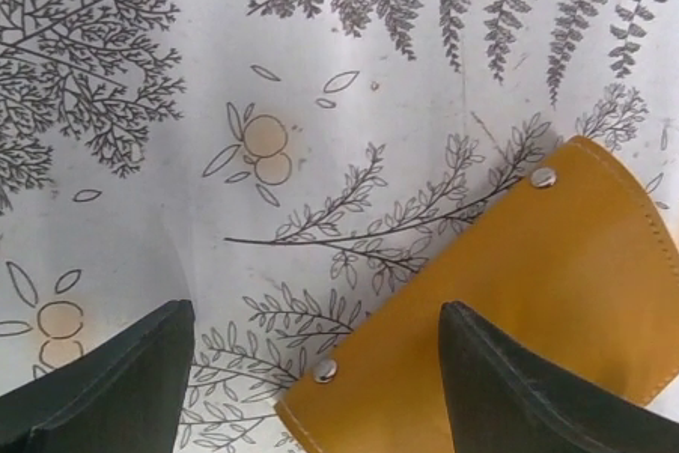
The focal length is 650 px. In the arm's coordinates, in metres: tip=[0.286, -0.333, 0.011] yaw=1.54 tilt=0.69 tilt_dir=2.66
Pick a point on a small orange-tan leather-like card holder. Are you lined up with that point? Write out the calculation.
Small orange-tan leather-like card holder: at (563, 267)
Going straight down, the gripper lands at: (300, 297)
Gap right in the picture ≈ 0.061 m
Gap up in the picture ≈ 0.008 m
Picture right, in the arm's axes = (cos(yaw), sin(yaw)) = (cos(1.54), sin(1.54)) = (0.031, 1.000)
Picture up, in the arm's axes = (-sin(yaw), cos(yaw)) = (-1.000, 0.031)
Move = gap right · picture right + gap up · picture up = 0.061 · (0.031, 1.000) + 0.008 · (-1.000, 0.031) = (-0.006, 0.061) m
New position = tip + move = (0.286, -0.333) + (-0.006, 0.061) = (0.280, -0.272) m
Distance to move = √((-0.006)² + 0.061²) = 0.061 m
Lined up (within 0.02 m)? 0.061 ≥ 0.02, so no
